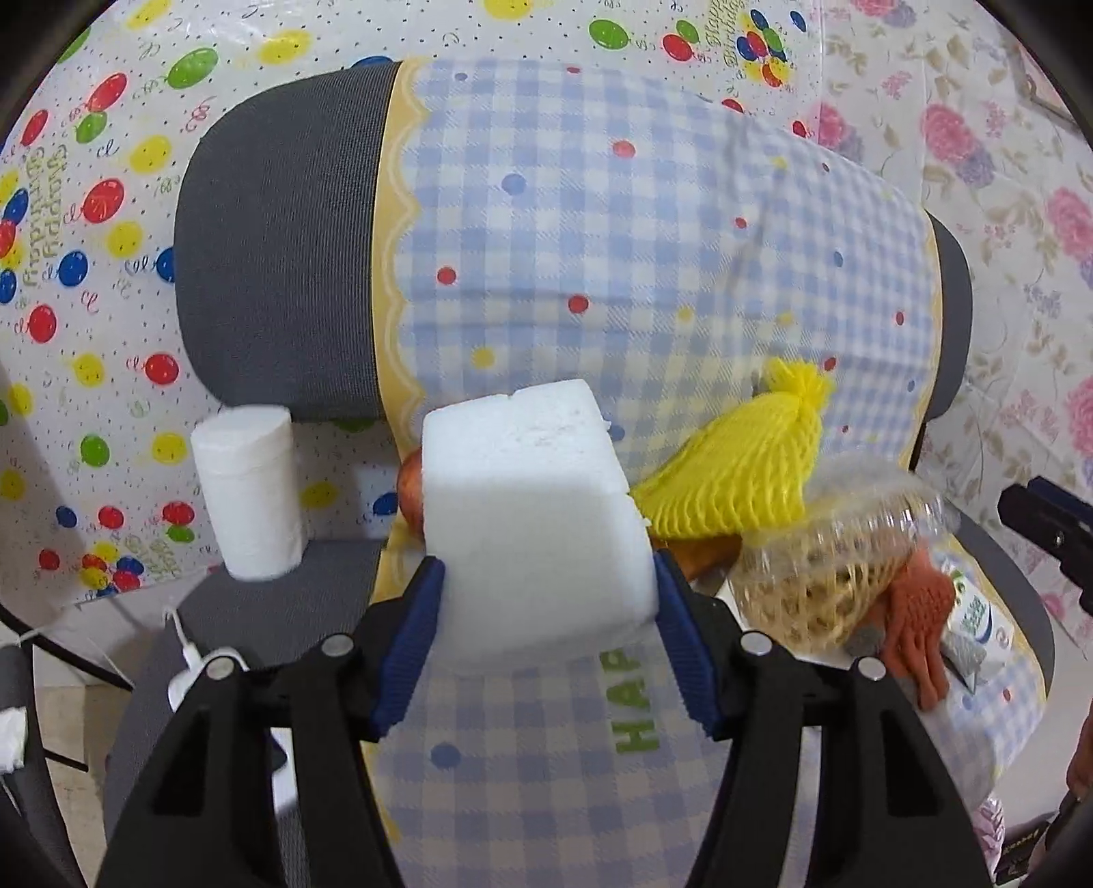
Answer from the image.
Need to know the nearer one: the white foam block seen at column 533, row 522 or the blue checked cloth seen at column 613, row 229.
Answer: white foam block
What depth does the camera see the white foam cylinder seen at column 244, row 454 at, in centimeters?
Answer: 20.4
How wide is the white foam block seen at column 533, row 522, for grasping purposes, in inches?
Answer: 2.6
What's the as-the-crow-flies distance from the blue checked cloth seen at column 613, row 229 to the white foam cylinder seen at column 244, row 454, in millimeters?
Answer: 265
